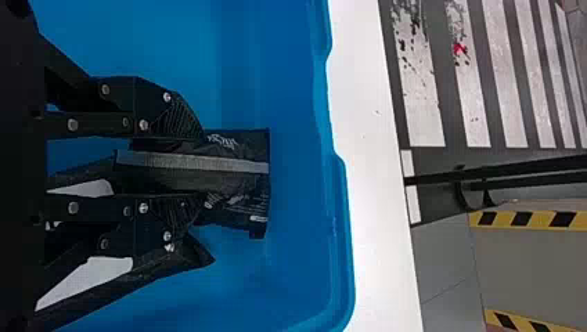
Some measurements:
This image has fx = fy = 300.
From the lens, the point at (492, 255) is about 1.96 meters away.
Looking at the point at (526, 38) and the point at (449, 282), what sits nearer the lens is the point at (449, 282).
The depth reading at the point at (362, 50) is 0.37 meters.
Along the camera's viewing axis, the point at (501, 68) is 2.81 meters out.
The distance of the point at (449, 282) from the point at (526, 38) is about 3.16 meters.
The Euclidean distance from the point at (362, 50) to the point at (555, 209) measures 2.02 meters.
